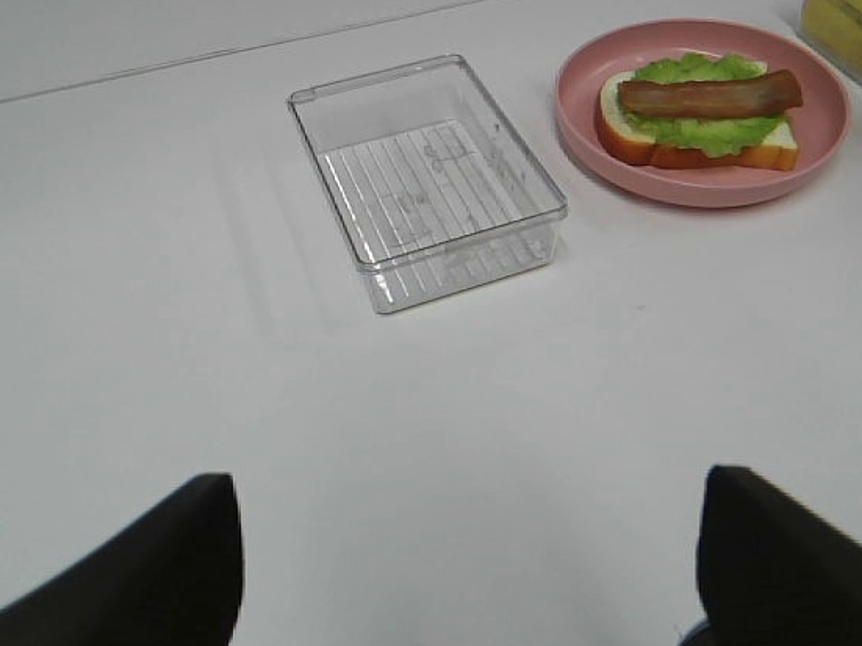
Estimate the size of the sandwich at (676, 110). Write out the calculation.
Physical size ≈ 13.1 cm
Opposite edges: (596, 109), (786, 112)
Size in the image = √((786 - 596)² + (112 - 109)²) = 190 px
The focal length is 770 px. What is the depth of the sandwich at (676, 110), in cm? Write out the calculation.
Distance from the camera = focal length · physical size / size in the image = 770 · 13.1 / 190 = 53.1 cm
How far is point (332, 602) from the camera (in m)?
0.36
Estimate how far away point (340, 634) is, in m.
0.35
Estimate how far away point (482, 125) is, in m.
0.56
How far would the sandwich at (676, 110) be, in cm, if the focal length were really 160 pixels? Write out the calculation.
Distance from the camera = focal length · physical size / size in the image = 160 · 13.1 / 190 = 11.0 cm
